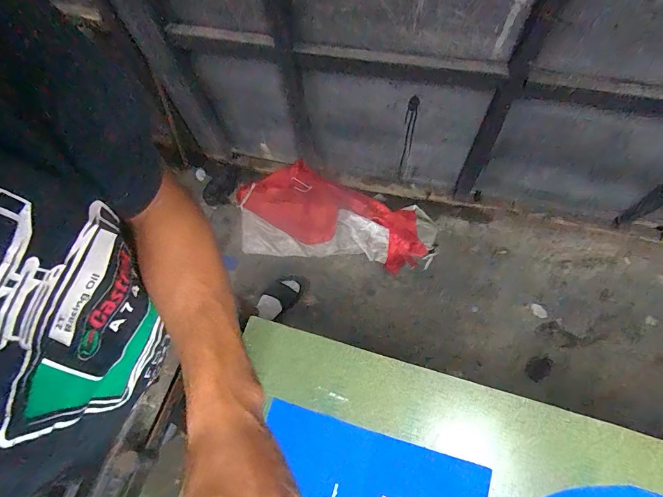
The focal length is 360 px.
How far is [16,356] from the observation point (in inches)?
8.41

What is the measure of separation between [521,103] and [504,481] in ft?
3.282

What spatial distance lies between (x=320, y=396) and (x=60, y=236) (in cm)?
37.4

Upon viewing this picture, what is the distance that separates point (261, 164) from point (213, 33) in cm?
57.5

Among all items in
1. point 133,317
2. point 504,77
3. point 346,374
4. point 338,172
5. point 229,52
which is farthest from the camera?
point 338,172

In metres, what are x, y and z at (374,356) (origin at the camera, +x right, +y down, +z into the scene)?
(0.062, 0.155, 0.513)

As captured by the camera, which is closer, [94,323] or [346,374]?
[94,323]

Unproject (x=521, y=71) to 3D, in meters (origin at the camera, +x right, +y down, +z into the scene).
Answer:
(0.500, -0.466, 0.939)

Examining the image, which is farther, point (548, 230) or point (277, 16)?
point (548, 230)

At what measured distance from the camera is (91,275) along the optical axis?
264 millimetres

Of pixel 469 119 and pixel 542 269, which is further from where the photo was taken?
pixel 542 269

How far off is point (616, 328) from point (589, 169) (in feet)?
1.910

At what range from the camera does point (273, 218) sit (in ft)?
4.920

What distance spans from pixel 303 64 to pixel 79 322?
1036 millimetres

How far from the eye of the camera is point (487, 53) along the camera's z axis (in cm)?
93.6

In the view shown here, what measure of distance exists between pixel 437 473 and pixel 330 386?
0.171 metres

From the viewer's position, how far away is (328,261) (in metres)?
1.420

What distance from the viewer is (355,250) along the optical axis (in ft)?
4.699

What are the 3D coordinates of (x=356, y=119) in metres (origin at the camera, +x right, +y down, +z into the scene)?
(0.089, -0.456, 1.264)

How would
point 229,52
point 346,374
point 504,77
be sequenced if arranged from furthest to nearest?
point 229,52, point 504,77, point 346,374

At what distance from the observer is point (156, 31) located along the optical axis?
3.594 ft

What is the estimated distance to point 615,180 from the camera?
4.174 ft

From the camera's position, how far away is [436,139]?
1.264 metres
